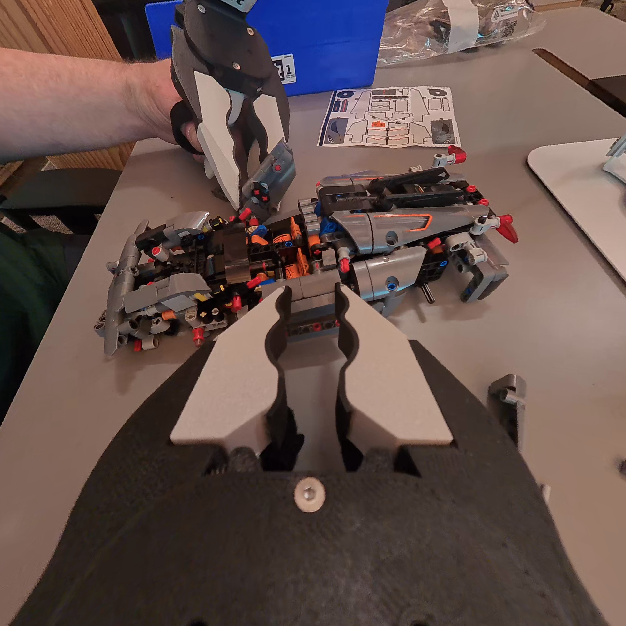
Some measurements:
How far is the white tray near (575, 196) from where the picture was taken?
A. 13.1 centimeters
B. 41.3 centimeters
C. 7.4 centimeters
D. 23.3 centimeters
D
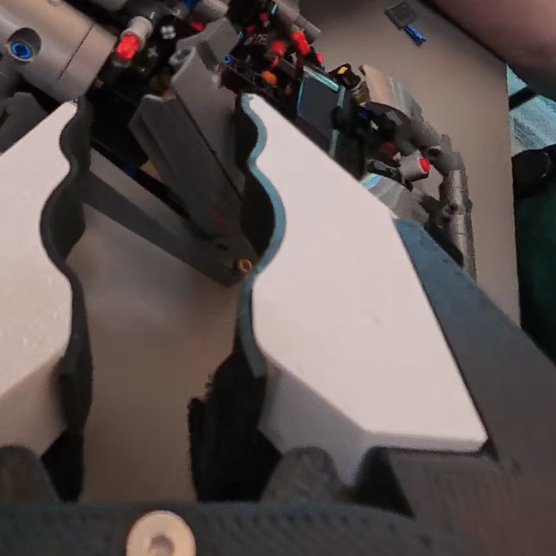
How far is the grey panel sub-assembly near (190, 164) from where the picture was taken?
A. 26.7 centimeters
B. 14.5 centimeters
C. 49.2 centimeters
B
